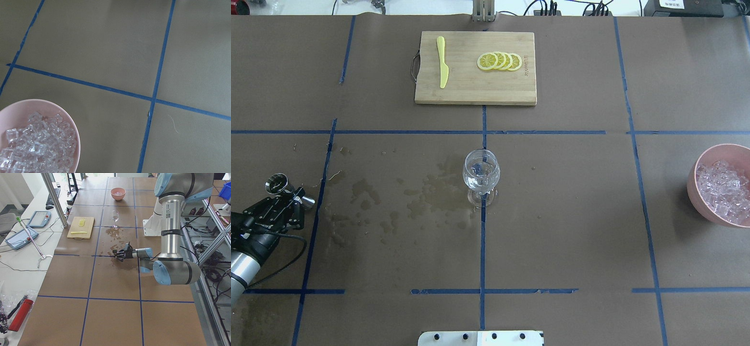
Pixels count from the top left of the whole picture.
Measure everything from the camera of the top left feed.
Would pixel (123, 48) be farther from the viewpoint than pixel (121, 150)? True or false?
True

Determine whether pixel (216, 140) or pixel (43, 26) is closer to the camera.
pixel (216, 140)

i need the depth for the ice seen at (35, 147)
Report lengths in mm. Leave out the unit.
365

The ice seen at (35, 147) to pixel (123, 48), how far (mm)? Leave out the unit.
337

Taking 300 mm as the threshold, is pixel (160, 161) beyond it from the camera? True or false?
True

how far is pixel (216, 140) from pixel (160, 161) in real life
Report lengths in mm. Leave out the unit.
151

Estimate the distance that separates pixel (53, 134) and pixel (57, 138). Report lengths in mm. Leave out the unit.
14

